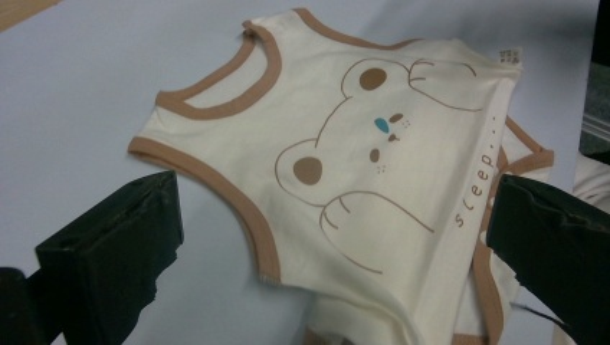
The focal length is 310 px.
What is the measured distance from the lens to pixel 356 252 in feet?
0.644

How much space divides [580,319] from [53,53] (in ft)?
1.262

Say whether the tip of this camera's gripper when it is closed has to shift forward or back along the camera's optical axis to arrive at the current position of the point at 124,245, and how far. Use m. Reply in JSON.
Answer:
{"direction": "back", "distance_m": 0.050}

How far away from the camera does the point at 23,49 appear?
0.284 metres

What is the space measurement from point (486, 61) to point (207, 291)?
319 millimetres

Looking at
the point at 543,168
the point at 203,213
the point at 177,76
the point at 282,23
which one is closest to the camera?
the point at 203,213

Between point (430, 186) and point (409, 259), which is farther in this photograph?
point (430, 186)

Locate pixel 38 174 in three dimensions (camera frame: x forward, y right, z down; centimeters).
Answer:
(21.7, -18.7, 0.1)

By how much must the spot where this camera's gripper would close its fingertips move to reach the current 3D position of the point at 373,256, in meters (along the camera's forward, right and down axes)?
(0.082, 0.033, 0.045)

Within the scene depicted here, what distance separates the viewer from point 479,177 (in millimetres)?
229

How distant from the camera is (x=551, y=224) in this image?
67mm

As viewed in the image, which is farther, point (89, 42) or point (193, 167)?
point (89, 42)

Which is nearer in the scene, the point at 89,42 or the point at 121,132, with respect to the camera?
the point at 121,132

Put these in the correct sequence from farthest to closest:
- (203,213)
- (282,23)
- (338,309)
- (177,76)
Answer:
(282,23), (177,76), (203,213), (338,309)

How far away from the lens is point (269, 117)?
251 mm

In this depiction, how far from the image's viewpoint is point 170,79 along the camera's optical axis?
270mm

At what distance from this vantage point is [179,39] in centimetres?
29.9

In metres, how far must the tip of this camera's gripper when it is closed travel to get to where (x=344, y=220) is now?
0.098

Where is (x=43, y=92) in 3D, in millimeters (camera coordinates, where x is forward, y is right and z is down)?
(257, -217, -67)

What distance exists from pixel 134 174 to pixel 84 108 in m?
0.084

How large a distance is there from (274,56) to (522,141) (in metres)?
0.225

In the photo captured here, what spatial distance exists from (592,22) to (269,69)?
0.368 m

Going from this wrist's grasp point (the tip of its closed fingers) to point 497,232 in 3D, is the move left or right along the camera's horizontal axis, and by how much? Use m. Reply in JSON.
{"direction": "right", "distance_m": 0.041}

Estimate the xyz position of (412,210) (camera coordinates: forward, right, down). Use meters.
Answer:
(0.213, 0.073, 0.026)

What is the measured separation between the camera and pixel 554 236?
0.066m

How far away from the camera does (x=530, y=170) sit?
0.233 meters

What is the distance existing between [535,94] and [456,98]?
0.259 feet
